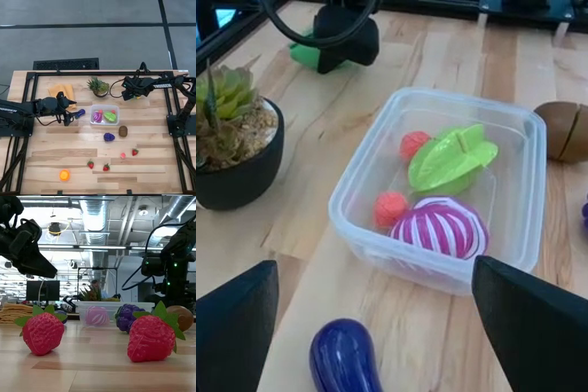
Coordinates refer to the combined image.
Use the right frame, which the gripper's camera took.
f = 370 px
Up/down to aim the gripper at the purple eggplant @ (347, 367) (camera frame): down
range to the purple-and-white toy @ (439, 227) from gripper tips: 127mm
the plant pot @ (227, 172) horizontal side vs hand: left
